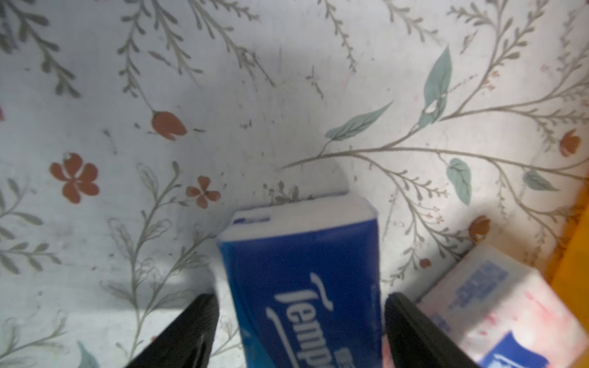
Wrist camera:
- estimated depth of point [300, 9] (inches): 3
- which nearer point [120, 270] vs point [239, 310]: point [239, 310]
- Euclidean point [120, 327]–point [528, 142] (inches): 8
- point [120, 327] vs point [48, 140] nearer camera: point [48, 140]
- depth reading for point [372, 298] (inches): 3
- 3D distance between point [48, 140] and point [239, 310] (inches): 3
